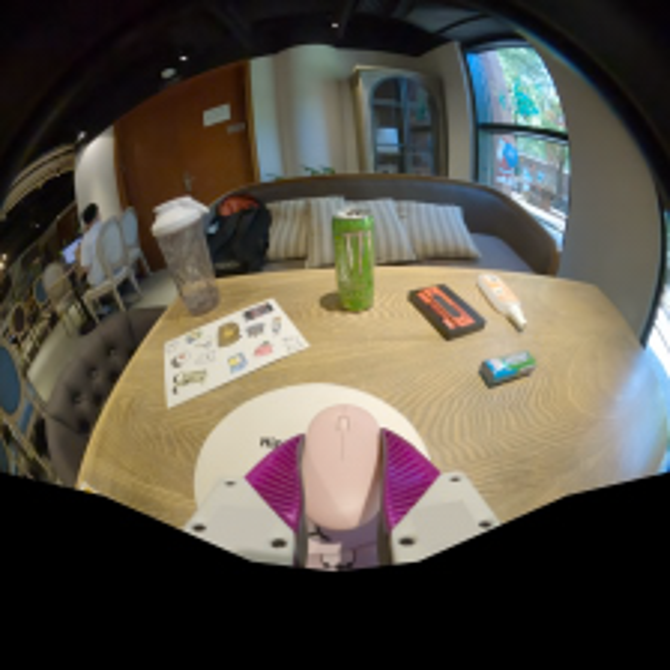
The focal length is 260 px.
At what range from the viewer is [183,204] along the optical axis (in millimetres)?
330

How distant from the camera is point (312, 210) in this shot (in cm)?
116.8

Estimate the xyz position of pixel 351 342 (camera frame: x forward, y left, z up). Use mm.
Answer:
(354, -22, -11)

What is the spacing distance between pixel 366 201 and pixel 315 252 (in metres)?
0.430

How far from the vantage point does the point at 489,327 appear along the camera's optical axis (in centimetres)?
35.6

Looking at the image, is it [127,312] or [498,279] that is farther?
[127,312]

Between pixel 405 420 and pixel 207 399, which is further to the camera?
pixel 207 399

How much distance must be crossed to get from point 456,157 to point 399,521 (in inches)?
105.86

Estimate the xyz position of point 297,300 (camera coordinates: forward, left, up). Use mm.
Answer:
(447, 65, 58)

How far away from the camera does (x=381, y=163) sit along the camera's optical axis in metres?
2.067

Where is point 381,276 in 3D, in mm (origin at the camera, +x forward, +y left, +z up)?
(494, -89, 111)

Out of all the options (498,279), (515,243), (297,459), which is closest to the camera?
(297,459)

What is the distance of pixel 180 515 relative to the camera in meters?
0.173

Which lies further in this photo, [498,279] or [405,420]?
[498,279]

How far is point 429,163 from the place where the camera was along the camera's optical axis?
2.169 meters

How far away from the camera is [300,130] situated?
6.711 feet

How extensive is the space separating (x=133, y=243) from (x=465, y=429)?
3583 millimetres

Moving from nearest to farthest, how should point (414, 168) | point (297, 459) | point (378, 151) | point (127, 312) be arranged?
1. point (297, 459)
2. point (127, 312)
3. point (378, 151)
4. point (414, 168)

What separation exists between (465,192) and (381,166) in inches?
49.50

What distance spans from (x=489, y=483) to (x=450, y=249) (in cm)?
102.1

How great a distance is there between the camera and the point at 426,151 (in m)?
2.086

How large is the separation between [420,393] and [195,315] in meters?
0.403

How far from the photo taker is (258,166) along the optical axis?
2.268 m
